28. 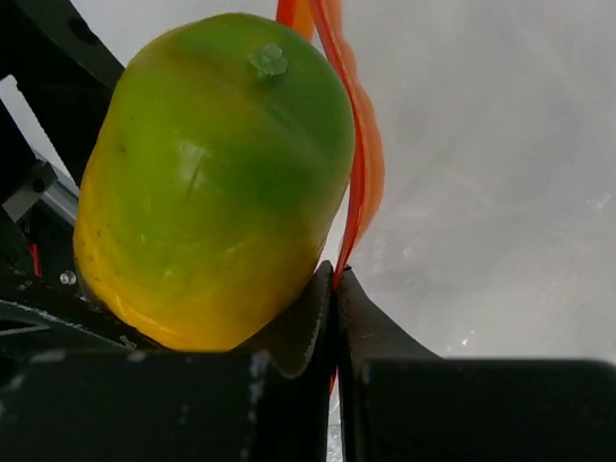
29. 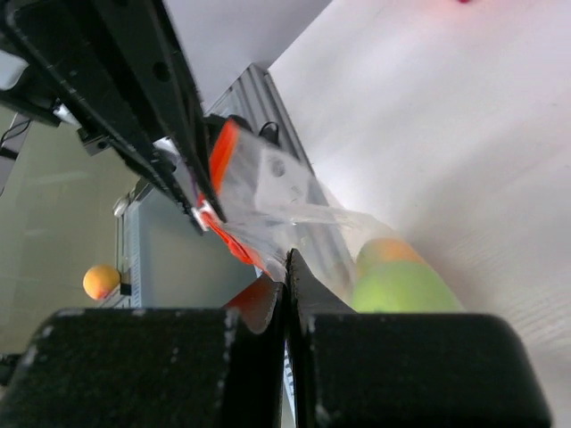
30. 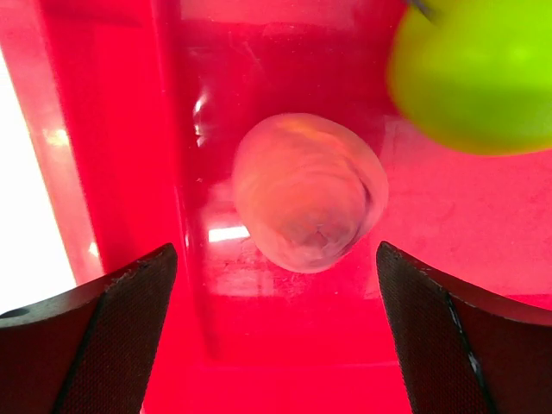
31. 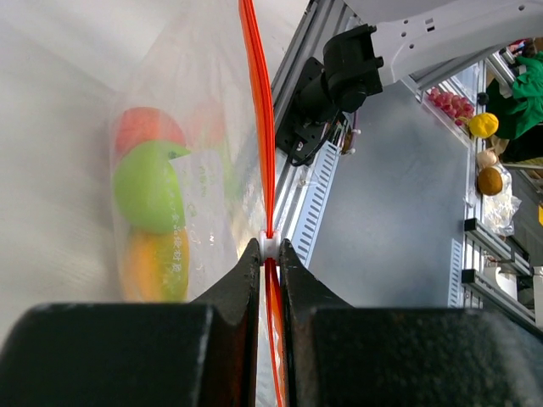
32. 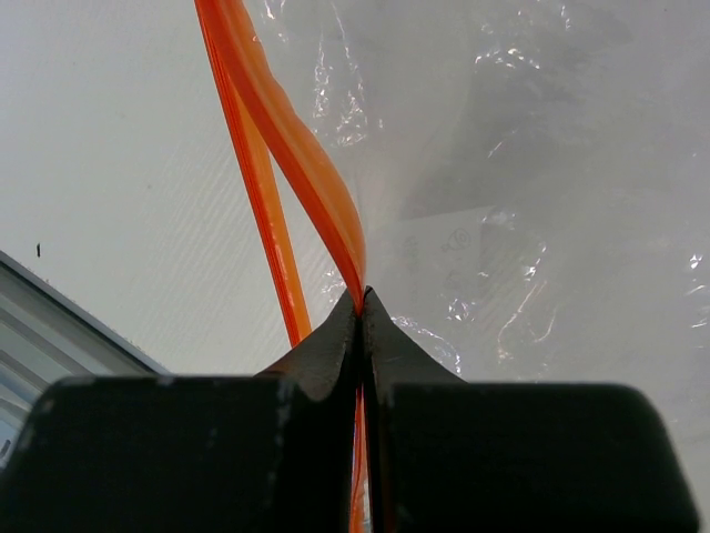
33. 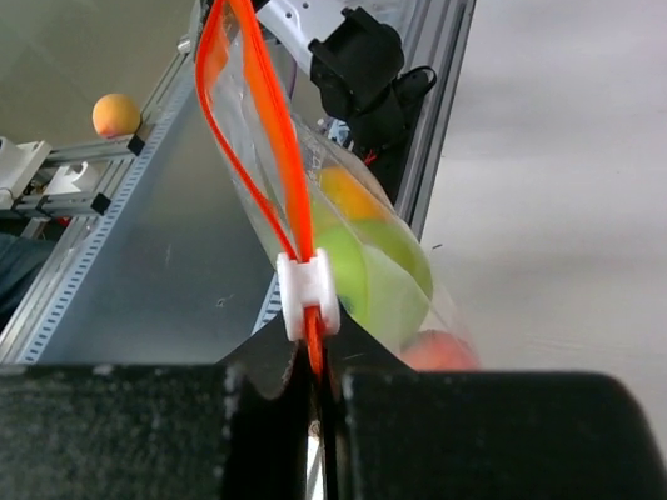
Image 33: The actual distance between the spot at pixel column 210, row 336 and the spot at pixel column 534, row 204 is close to 13.9 inches.
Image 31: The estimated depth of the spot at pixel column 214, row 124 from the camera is 17.2 inches.
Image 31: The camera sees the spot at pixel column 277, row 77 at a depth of 20.7 inches.
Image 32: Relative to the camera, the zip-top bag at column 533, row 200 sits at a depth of 9.9 inches.
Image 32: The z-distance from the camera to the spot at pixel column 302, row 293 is 10.9 inches.
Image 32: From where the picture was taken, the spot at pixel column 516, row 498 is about 1.5 inches away.
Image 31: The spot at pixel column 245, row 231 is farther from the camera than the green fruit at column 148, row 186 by 4.2 inches.
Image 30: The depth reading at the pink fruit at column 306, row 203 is 5.4 inches.
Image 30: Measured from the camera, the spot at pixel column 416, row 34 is 5.5 inches away.
